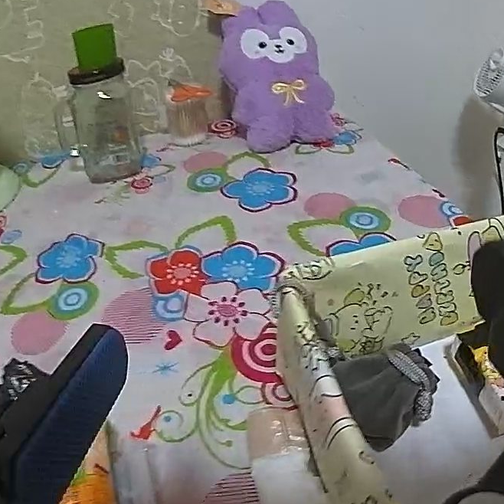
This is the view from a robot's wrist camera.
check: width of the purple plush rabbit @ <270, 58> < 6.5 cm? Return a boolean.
false
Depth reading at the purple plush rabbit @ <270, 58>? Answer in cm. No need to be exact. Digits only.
59
